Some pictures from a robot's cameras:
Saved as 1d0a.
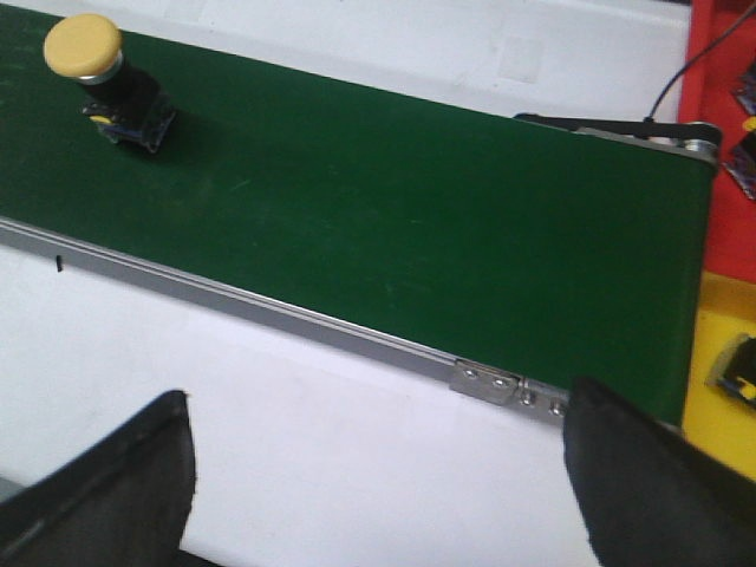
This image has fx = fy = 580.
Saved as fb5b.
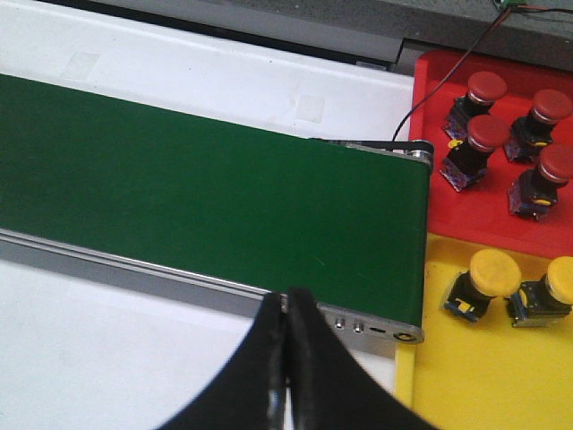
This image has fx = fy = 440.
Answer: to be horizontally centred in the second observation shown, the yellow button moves left.
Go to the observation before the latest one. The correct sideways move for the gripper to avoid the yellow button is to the right.
